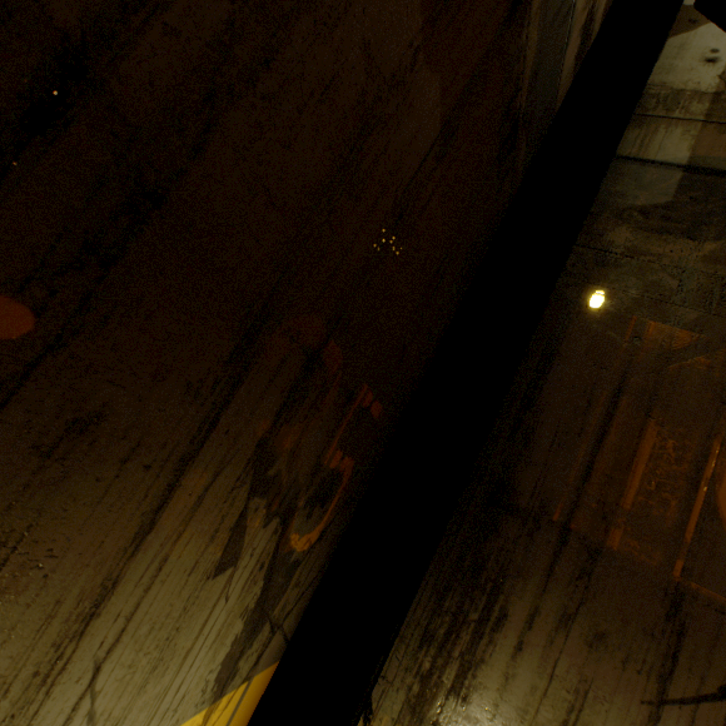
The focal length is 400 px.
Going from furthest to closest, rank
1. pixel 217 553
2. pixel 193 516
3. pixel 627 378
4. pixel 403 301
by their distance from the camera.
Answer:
pixel 627 378 > pixel 403 301 > pixel 217 553 > pixel 193 516

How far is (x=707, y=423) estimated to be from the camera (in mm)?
2291

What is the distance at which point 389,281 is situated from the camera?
1586 millimetres

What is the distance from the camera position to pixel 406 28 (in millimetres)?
1081

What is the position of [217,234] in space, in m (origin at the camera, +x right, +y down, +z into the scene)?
(-0.29, -0.25, 0.79)

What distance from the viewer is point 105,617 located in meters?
0.90

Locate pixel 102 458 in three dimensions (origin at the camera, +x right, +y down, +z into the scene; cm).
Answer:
(-49, 18, 74)

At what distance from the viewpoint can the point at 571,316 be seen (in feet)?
8.93

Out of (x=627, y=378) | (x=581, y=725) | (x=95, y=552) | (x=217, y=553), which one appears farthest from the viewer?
(x=627, y=378)

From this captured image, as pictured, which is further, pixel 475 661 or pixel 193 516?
pixel 475 661

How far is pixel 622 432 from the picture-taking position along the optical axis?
2379 millimetres

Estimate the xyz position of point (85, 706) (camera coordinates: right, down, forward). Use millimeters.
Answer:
(-676, 836, 949)

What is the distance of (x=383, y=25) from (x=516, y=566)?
8.12ft

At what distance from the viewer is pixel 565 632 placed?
2.09 m

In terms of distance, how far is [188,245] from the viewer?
2.44ft

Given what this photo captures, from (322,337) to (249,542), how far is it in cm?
76

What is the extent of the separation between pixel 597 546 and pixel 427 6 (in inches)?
99.0

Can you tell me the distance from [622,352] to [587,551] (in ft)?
4.02

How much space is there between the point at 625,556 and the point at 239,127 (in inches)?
103

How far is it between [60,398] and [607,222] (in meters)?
3.37

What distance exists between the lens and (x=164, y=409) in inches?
32.8

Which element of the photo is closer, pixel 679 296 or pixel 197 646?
pixel 197 646
